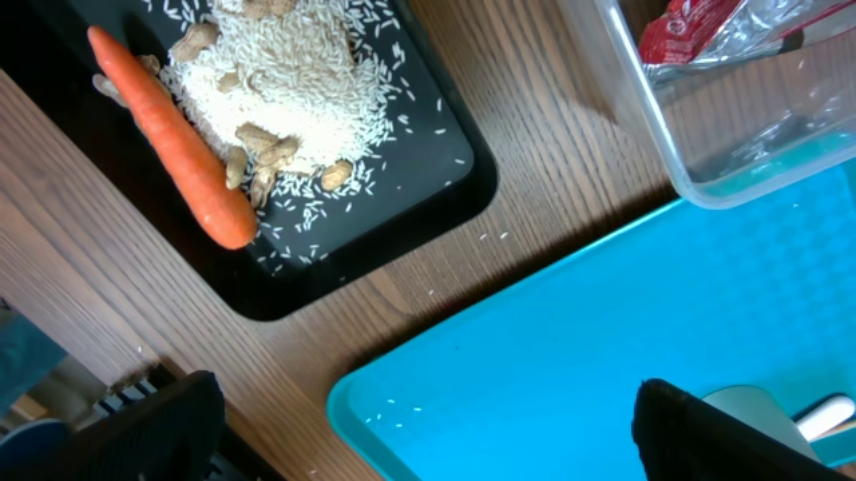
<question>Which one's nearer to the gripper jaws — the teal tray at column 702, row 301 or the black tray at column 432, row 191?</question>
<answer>the black tray</answer>
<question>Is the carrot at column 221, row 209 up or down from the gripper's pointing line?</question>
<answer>down</answer>
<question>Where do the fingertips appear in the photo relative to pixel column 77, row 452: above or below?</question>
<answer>above</answer>
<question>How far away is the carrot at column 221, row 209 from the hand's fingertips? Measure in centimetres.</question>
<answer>~20.9 centimetres</answer>
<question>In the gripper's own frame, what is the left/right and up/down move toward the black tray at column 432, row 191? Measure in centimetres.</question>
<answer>0.2 centimetres right; 2.2 centimetres down</answer>
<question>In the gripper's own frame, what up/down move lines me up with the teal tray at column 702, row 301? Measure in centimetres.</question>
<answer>10.4 centimetres down</answer>
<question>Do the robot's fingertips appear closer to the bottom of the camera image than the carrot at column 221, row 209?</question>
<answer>yes</answer>
